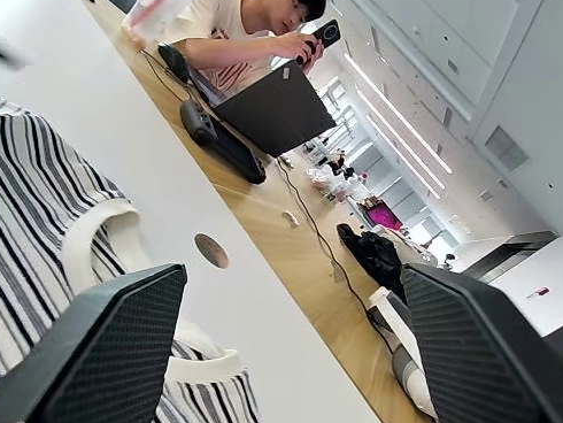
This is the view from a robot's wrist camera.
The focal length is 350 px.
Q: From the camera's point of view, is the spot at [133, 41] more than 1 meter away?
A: no
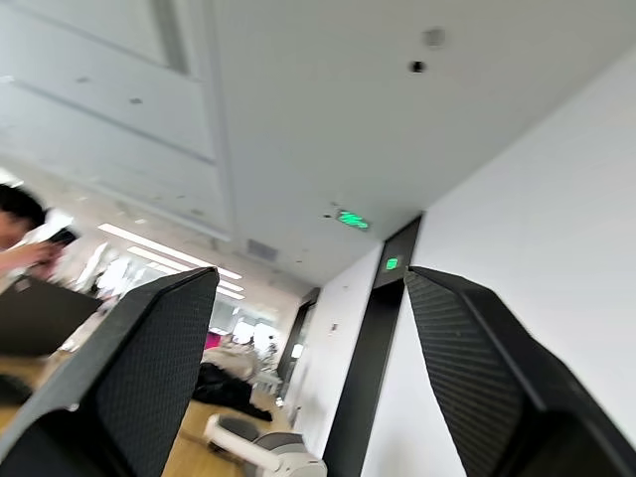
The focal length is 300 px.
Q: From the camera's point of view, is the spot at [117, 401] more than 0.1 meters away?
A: no
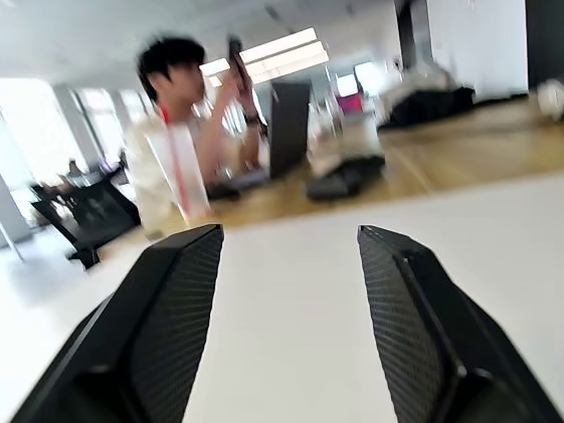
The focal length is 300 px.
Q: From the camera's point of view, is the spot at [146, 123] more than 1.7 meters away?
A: no
